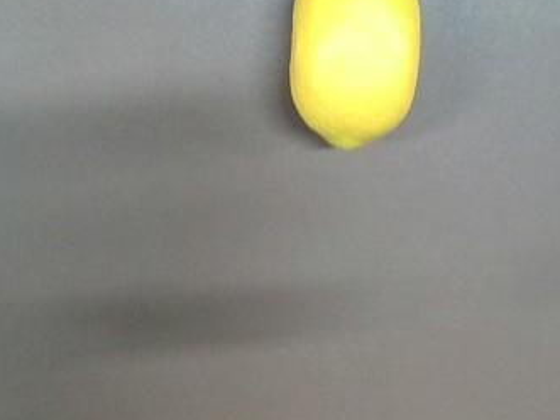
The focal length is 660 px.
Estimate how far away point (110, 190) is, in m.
0.351
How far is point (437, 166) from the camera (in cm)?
35.1
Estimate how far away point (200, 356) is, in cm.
39.0
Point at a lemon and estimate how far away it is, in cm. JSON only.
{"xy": [354, 70], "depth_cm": 27.8}
